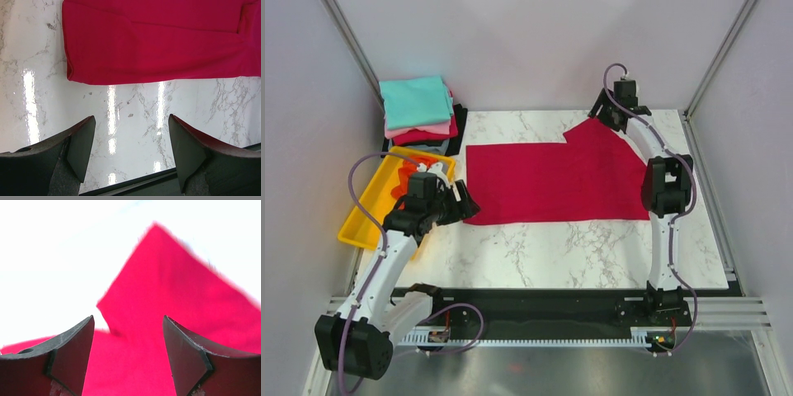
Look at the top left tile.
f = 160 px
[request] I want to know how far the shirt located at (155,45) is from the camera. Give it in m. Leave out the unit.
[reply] 0.295
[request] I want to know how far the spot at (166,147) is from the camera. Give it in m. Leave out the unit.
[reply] 0.356
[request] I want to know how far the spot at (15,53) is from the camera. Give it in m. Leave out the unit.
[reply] 0.212
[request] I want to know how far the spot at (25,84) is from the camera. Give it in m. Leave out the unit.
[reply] 0.223
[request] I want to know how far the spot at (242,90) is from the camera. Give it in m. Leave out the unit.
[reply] 0.437
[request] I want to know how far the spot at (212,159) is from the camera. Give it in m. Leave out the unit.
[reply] 0.068
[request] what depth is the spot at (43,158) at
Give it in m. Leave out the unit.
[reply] 0.064
